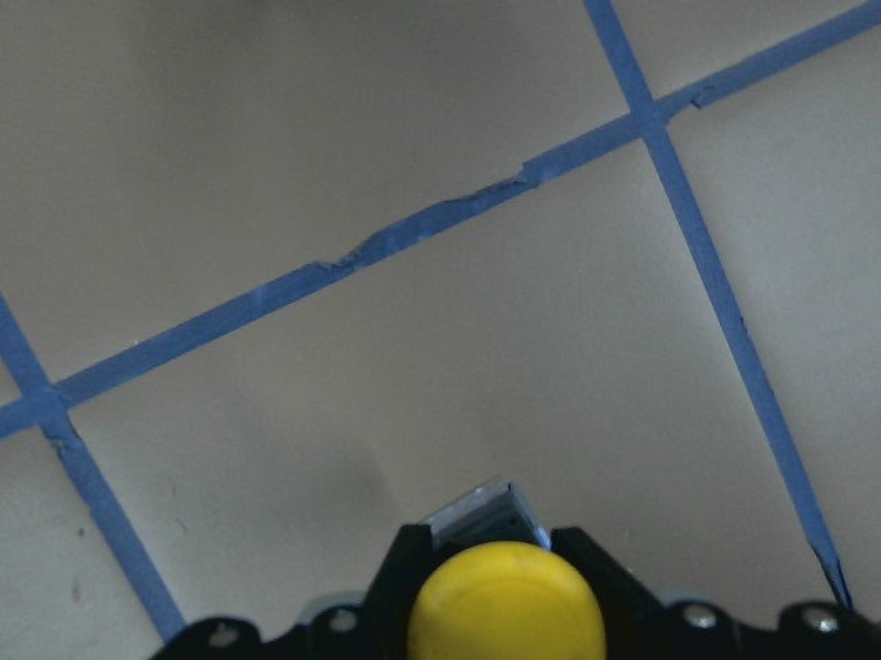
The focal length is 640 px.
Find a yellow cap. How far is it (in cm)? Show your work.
Pixel: (505, 601)
Edges: (416, 600), (595, 600)
Apparent size = 595 - 416 = 179 px
Real size ≈ 3.5 cm
Depth = focal length * real size / apparent size = 640 * 3.5 / 179 = 12.5 cm
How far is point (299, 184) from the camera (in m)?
0.22
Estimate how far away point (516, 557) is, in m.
0.13
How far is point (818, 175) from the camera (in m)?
0.25
